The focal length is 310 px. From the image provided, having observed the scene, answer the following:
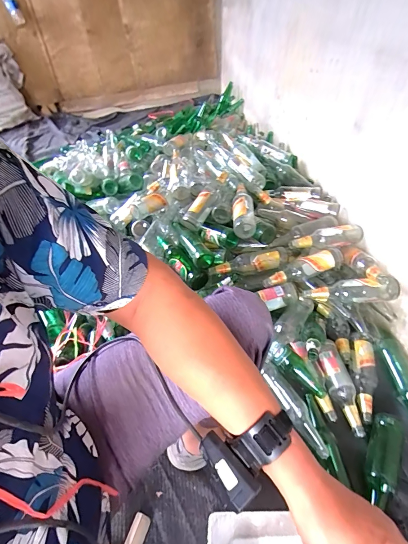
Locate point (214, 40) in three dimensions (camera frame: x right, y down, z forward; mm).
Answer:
(68, -1551, 2060)

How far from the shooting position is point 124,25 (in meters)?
2.29

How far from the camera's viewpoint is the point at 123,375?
15.93 inches

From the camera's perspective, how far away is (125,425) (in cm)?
39.0

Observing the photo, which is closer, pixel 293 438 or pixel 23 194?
pixel 23 194

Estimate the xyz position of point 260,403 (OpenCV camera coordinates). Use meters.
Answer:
(0.059, 0.136, 0.317)

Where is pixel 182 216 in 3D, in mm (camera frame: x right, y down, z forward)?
(-75, -191, 1055)

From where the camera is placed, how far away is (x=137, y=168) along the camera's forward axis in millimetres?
1420

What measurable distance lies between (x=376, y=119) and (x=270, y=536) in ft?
3.42

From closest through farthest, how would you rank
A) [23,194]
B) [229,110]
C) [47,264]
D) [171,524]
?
1. [23,194]
2. [47,264]
3. [171,524]
4. [229,110]

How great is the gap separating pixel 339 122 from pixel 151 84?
194.0cm

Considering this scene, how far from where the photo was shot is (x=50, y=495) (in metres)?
0.25

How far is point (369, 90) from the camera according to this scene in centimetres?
84.9

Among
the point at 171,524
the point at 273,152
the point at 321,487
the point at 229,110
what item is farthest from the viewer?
the point at 229,110

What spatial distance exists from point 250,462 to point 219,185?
2.983 ft

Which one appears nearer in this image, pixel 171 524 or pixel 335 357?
pixel 171 524

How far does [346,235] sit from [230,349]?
0.82m

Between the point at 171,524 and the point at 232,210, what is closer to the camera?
the point at 171,524

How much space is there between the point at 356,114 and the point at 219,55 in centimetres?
161.9

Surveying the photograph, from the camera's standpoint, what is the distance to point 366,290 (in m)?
0.94

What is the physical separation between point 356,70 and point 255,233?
0.54m

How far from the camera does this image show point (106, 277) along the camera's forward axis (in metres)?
0.30

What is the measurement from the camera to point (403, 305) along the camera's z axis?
86.1 cm
